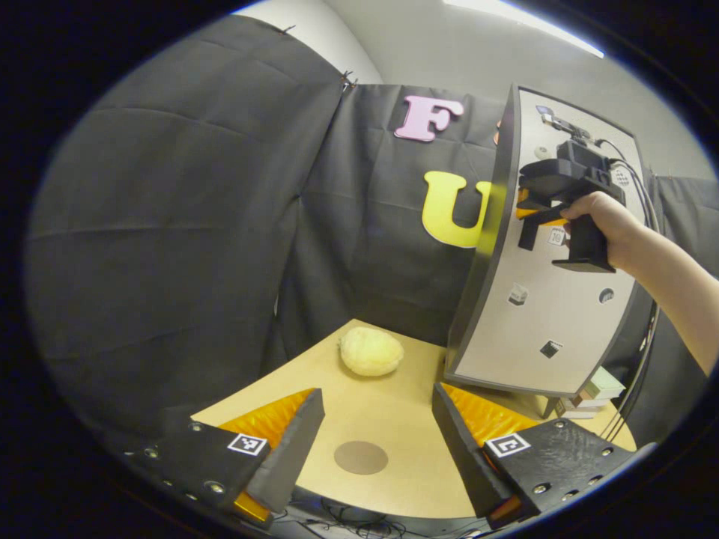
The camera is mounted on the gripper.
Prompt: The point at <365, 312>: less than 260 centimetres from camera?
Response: Yes

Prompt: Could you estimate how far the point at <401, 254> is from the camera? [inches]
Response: 37 inches

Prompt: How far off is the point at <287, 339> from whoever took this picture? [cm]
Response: 118 centimetres

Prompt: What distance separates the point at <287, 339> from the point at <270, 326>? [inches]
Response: 6 inches

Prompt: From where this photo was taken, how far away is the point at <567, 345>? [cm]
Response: 33 centimetres

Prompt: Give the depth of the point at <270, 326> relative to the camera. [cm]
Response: 107 centimetres

